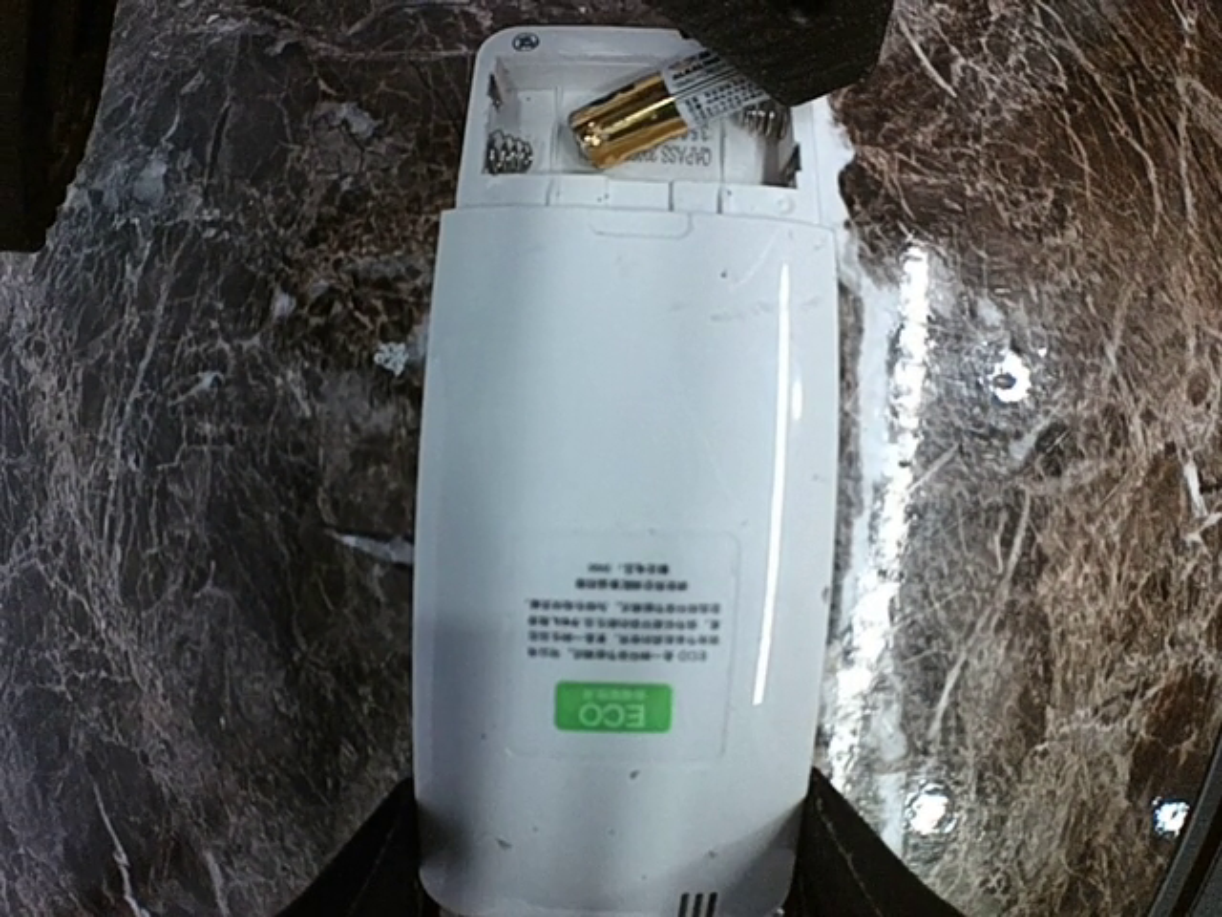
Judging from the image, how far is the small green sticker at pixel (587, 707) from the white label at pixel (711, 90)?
86 mm
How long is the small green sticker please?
15 mm
